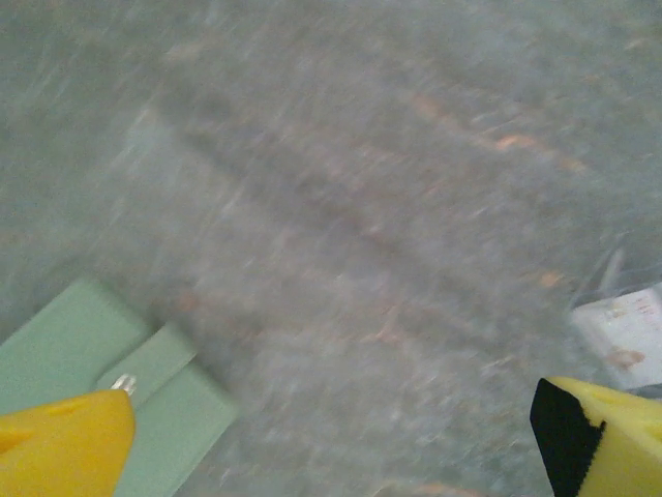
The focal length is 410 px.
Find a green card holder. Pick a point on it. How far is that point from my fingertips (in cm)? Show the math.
Where the fingertips would meet: at (331, 400), depth ≈ 9.4 cm
Green card holder: at (86, 344), depth ≈ 19.0 cm
Ahead = object depth − fingertip depth = 19.0 − 9.4 = 9.6 cm
Right of the fingertips ≈ -11.4 cm
Down from the fingertips ≈ 1.0 cm
Total distance = √(ahead² + right² + down²) = √(9.6² + (-11.4)² + 1.0²) = 14.9 cm
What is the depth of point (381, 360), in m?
0.262
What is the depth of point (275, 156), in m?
0.251
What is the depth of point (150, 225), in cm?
22.2
